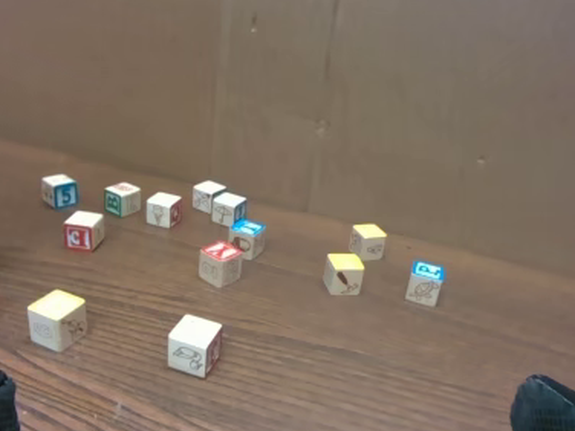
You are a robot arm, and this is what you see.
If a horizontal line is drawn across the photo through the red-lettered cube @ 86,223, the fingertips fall below it.
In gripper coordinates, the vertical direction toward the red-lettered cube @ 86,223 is down.
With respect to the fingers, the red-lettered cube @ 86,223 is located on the left.
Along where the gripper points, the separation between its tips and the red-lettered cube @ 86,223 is 37.3cm.
